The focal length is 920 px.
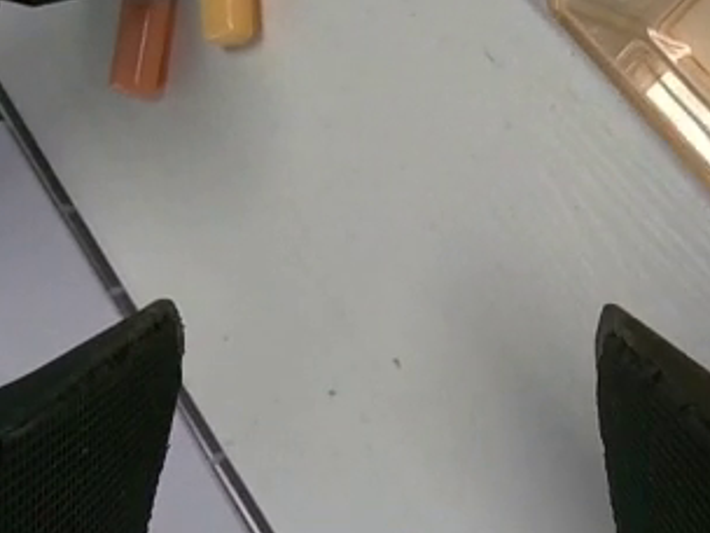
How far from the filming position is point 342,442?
374 mm

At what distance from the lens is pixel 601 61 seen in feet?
0.76

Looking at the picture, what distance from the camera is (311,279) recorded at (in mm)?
377

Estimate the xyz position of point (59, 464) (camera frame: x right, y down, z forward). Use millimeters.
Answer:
(-32, 21, 103)

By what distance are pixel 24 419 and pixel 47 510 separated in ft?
0.03

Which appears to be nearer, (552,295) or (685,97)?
(685,97)

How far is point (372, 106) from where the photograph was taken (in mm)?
353

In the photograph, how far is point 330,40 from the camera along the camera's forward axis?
1.189 feet

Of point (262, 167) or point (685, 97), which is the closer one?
point (685, 97)

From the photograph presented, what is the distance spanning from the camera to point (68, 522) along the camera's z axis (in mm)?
105

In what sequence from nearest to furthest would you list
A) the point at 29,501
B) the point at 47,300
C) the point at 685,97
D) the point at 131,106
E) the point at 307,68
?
the point at 29,501, the point at 685,97, the point at 307,68, the point at 131,106, the point at 47,300

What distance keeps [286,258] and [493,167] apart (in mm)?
104

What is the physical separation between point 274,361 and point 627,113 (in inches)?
7.17

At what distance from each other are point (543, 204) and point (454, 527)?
126mm

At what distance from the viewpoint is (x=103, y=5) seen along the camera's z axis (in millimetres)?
440

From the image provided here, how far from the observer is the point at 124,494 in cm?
12.6

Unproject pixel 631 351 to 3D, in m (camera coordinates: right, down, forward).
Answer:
(0.037, 0.011, 0.120)

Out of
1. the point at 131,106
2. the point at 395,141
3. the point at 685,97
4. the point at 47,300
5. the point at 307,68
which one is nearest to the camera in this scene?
the point at 685,97

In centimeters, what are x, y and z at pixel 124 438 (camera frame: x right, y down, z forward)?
(-3.0, 2.2, 12.4)

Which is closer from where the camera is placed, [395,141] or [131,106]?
[395,141]

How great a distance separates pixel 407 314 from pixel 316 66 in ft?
0.35

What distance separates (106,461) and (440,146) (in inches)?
9.35

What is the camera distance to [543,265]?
1.034ft
